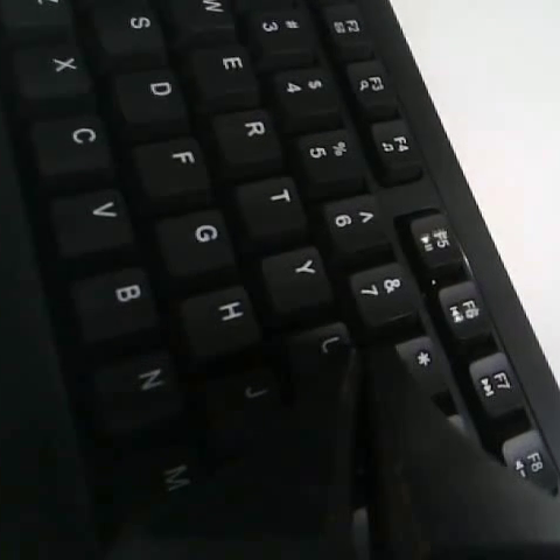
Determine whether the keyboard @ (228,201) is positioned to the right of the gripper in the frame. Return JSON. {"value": false}
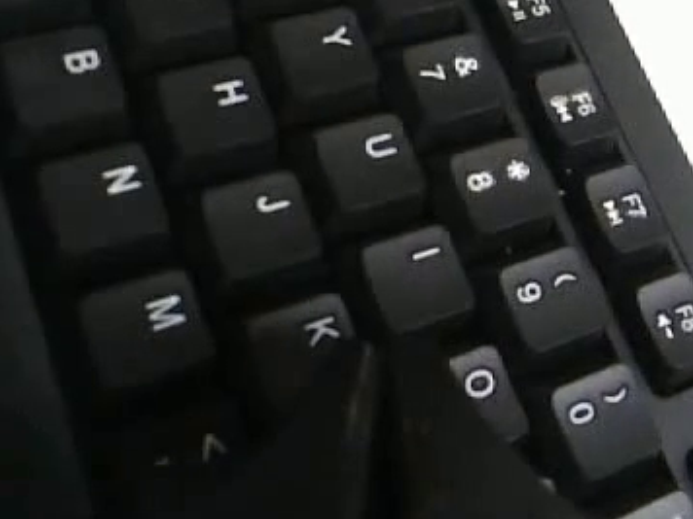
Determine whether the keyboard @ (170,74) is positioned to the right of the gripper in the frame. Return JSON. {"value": false}
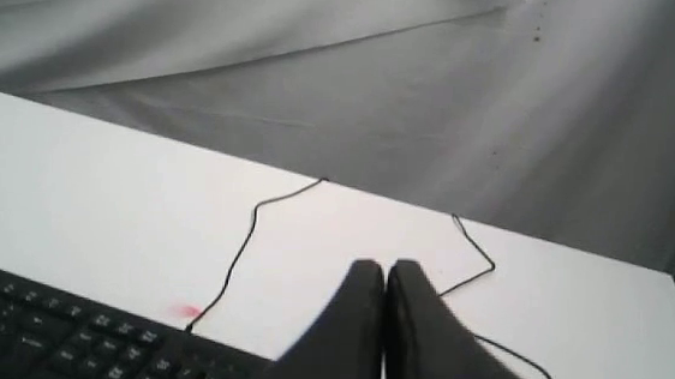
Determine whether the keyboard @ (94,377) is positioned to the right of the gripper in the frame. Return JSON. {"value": false}
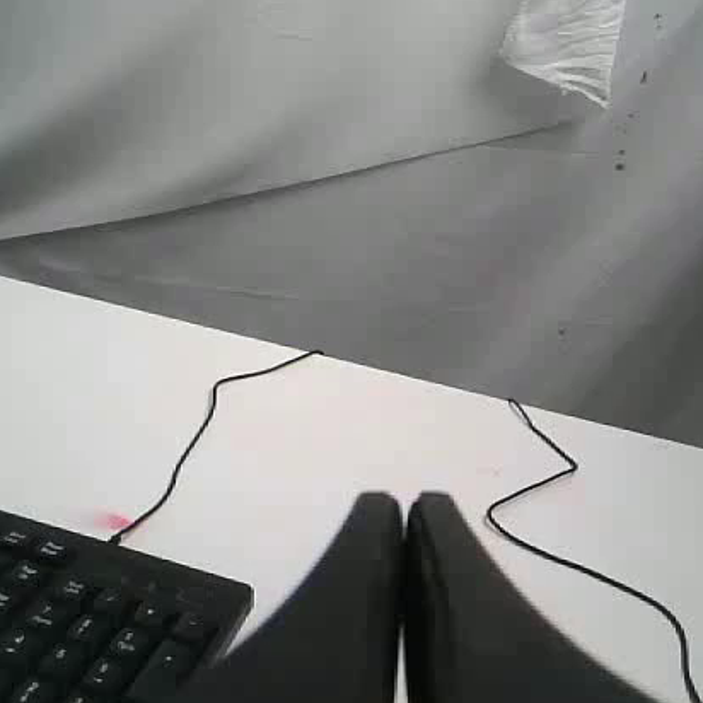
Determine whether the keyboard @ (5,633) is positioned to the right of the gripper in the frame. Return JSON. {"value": false}
